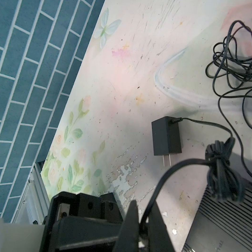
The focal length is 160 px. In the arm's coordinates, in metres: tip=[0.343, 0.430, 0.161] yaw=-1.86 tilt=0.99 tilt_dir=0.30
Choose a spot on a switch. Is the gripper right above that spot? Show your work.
Switch: at (234, 219)
Going straight down, the gripper lands at: (206, 190)
Offset right in the picture ≈ 0.024 m
Offset up in the picture ≈ -0.024 m
Picture right, in the arm's axes = (cos(yaw), sin(yaw)) = (cos(-1.86), sin(-1.86)) = (-0.285, -0.958)
Picture up, in the arm's axes = (-sin(yaw), cos(yaw)) = (0.958, -0.285)
Move = offset right × picture right + offset up × picture up = 0.024 × (-0.285, -0.958) + (-0.024) × (0.958, -0.285) = (-0.030, -0.016) m
New position = tip + move = (0.343, 0.430) + (-0.030, -0.016) = (0.313, 0.414) m
Distance to move = √((-0.030)² + (-0.016)²) = 0.034 m
Lined up (within 0.02 m)? 0.034 ≥ 0.02, so no
